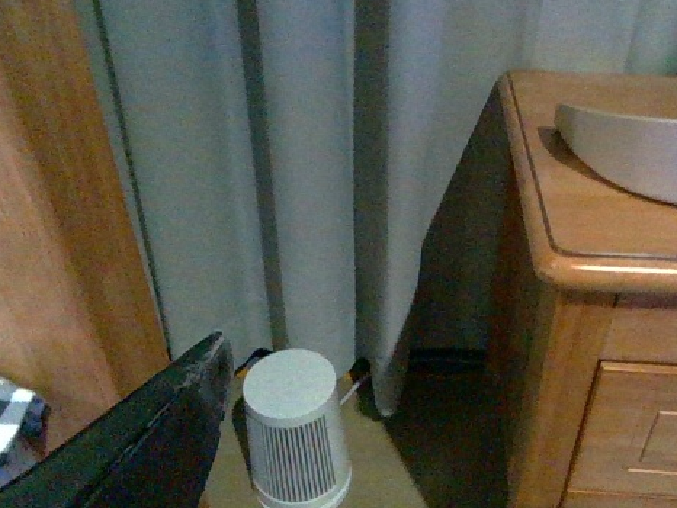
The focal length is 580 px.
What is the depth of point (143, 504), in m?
0.075
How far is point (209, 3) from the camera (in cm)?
64.0
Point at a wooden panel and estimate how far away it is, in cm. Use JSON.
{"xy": [19, 171], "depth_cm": 23.6}
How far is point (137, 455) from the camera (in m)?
0.073
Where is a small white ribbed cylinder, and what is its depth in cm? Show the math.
Location: (294, 433)
Opposite edges: (247, 442), (345, 429)
Span in pixels = sqrt((345 - 247)**2 + (442 - 429)**2) = 99 px
Real span ~ 13.2 cm
Distance = focal length * real span / span in pixels = 580 * 13.2 / 99 = 77.3 cm
